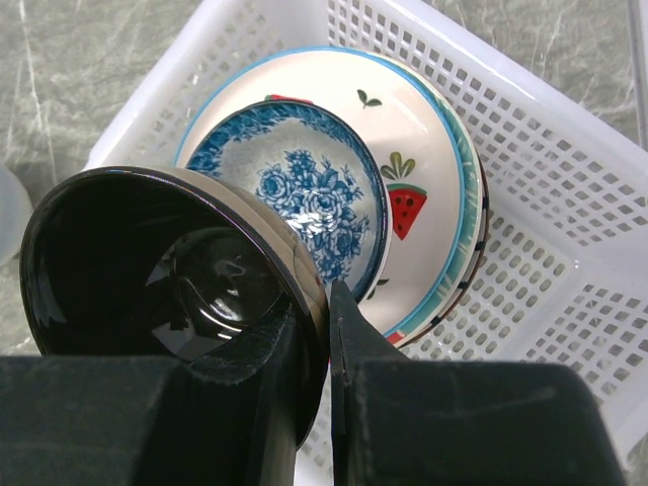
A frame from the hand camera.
How much extra distance from the camera does the spot at (227, 64) have compared with the spot at (578, 174)?
Approx. 4.2 cm.

What's farther from the viewpoint: the spot at (113, 463) or the blue-flowered bowl seen at (315, 197)?
The blue-flowered bowl seen at (315, 197).

Report the depth value at the spot at (287, 349).
Approx. 8.3 cm.

Report the depth value at the dark bowl seen at (153, 254).
Approx. 16.6 cm.

In this image, is the spot at (83, 58) over 20 cm away from the camera? (Y/N)
Y.

